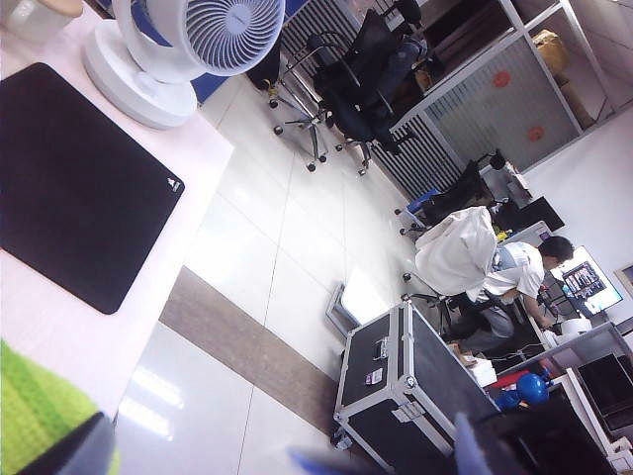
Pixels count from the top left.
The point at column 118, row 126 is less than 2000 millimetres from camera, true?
Yes
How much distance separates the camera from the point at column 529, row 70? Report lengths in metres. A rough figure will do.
4.28 metres
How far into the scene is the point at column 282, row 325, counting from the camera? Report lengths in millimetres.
2072 millimetres
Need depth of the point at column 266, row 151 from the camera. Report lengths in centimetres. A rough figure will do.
300 centimetres
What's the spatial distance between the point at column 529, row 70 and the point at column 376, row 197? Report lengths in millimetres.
1865 millimetres
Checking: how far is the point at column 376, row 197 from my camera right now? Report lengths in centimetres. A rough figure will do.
445 centimetres
